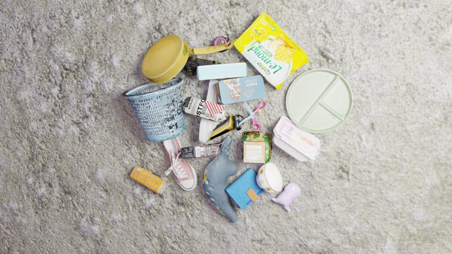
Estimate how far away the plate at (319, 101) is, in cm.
115.1
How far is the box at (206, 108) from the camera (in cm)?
114.1
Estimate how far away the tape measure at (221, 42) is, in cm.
118.6
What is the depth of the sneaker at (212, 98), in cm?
120.8
